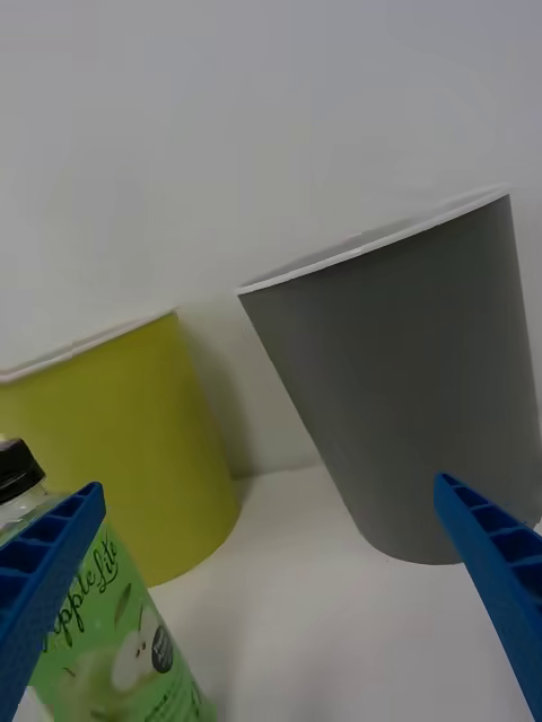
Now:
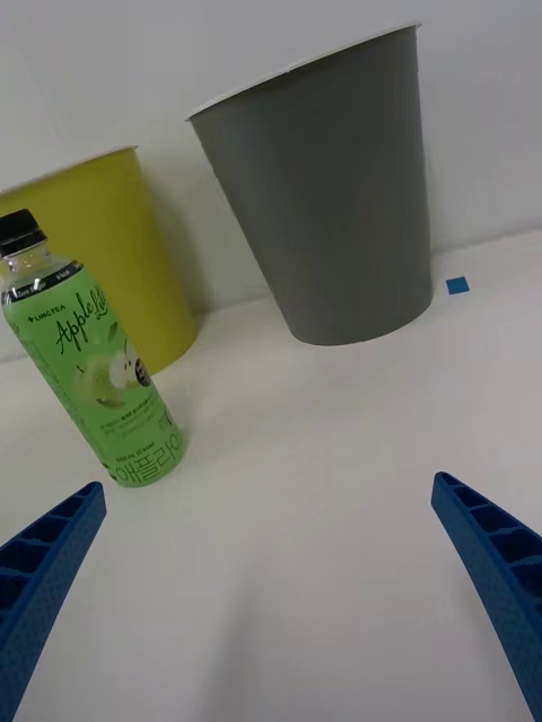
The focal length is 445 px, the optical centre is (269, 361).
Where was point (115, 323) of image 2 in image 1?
[128, 586]
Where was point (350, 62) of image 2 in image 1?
[441, 241]
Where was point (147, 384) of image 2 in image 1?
[168, 666]
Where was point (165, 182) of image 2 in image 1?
[208, 338]
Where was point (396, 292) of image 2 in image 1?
[505, 502]
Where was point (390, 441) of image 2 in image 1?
out of view
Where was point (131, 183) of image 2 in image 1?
[169, 351]
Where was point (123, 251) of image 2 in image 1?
[156, 429]
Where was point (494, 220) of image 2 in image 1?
out of view
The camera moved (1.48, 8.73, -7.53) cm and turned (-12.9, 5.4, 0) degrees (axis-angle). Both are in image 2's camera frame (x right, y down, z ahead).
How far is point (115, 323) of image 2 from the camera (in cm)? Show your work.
In image 1: (128, 586)
Lens distortion: small
With the camera's turn undone = (128, 586) rotated by (12.9, -5.4, 0) degrees = (94, 476)
Parallax in y = 476 - 323 = 153 px
Pixels from centre = 476 - 361 = 115 px
Depth = (focal length * move down - pixels from centre * move ahead) / parallax = (445 * 8.73 - 115 * (-7.53)) / 153 = (3884.85 - (-865.95)) / 153 = 4750.8 / 153 = 31.1 cm
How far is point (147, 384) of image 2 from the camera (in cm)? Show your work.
In image 1: (168, 666)
Lens distortion: small
With the camera's turn undone = (168, 666) rotated by (12.9, -5.4, 0) degrees = (137, 542)
Parallax in y = 542 - 384 = 158 px
Pixels from centre = 542 - 361 = 181 px
Depth = (focal length * move down - pixels from centre * move ahead) / parallax = (445 * 8.73 - 181 * (-7.53)) / 158 = (3884.85 - (-1362.93)) / 158 = 5247.78 / 158 = 33.2 cm
